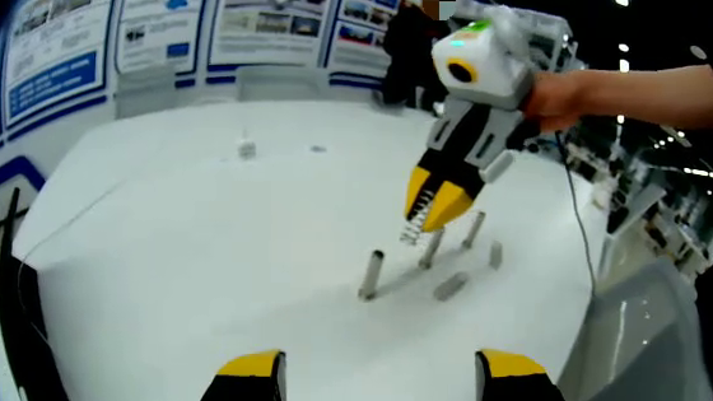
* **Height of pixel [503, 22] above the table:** 10.8 in
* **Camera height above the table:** 8.3 in
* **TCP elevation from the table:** 4.0 in
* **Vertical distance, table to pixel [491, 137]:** 7.1 in
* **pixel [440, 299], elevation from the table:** 0.0 in
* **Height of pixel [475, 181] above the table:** 5.7 in
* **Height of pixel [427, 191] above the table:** 4.6 in
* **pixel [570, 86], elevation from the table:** 10.3 in
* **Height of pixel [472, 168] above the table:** 6.0 in
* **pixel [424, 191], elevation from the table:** 4.6 in
